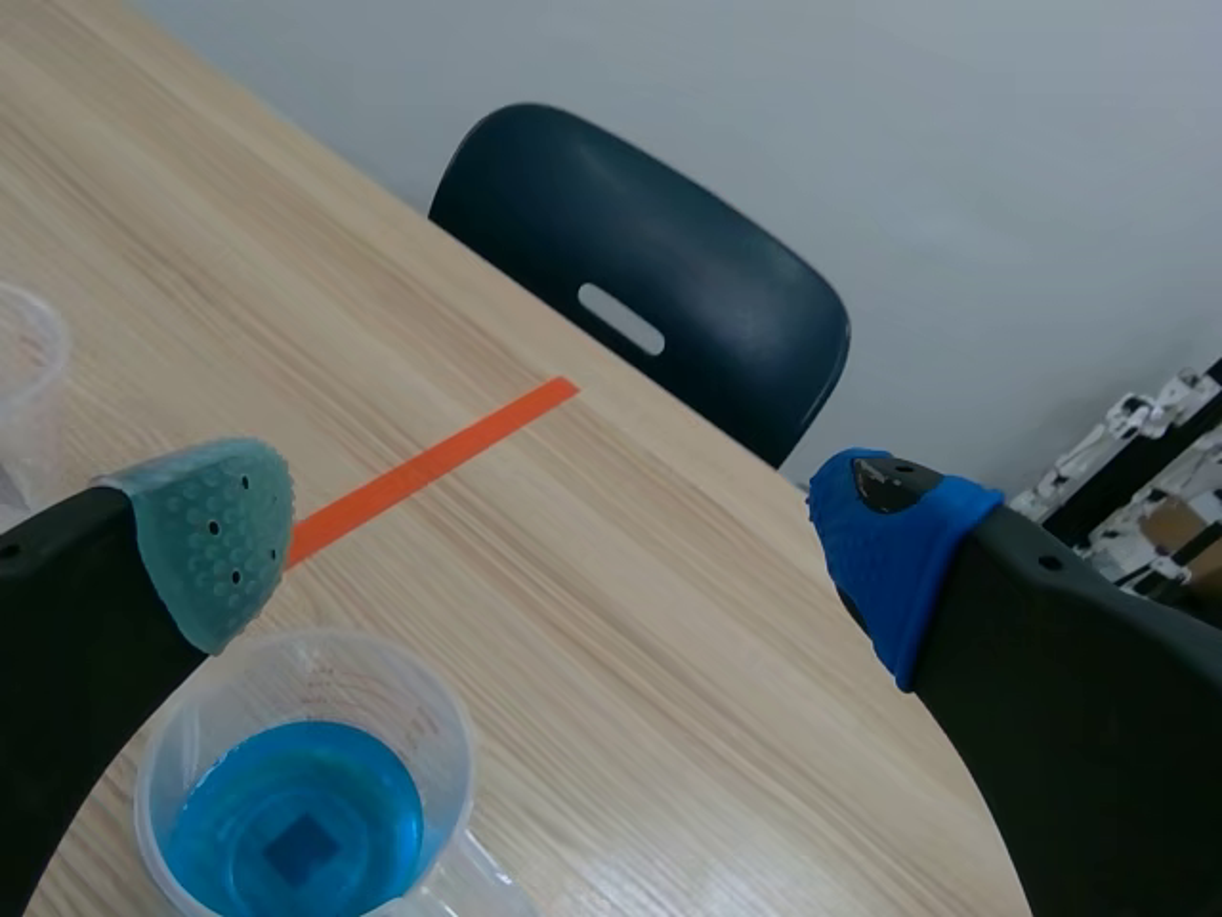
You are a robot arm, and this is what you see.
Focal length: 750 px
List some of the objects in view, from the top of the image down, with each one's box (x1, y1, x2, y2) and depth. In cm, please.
- dark blue chair: [430, 105, 850, 466]; 65.9 cm
- clear plastic measuring cup: [0, 283, 69, 531]; 30.9 cm
- orange tape strip: [288, 378, 579, 567]; 38.5 cm
- clear plastic measuring cup: [134, 630, 537, 917]; 25.8 cm

